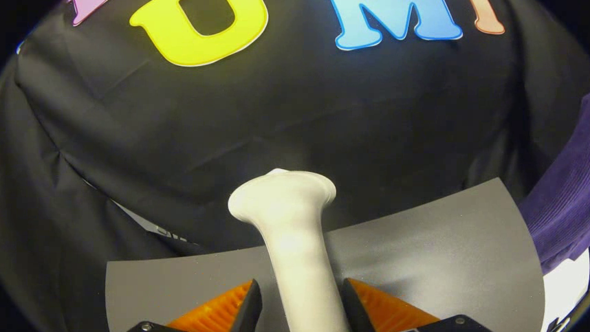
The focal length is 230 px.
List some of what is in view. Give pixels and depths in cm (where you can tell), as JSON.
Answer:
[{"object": "purple ribbed knit garment", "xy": [581, 187]}, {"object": "grey worktop", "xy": [443, 256], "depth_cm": 14.2}]

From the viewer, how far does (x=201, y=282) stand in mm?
185

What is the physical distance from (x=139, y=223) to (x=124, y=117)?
461 mm

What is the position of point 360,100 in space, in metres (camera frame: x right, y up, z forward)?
(0.171, 0.204, 0.558)

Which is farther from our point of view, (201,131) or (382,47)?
(201,131)

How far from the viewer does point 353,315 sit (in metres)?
0.097

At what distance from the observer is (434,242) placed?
15.2cm

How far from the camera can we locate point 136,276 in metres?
0.212

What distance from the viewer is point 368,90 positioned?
1.767 feet

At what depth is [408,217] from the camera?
0.176 m

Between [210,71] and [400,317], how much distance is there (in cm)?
56.6

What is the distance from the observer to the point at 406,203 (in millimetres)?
763

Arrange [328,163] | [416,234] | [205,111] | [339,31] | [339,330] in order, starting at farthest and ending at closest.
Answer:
[328,163] > [205,111] > [339,31] > [416,234] > [339,330]

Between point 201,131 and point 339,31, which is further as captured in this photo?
point 201,131

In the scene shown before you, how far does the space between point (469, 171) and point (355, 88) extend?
618 millimetres

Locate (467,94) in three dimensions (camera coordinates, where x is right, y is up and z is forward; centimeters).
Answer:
(51.6, 27.0, 50.4)

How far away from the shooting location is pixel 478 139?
0.624 meters

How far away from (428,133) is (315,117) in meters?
0.359
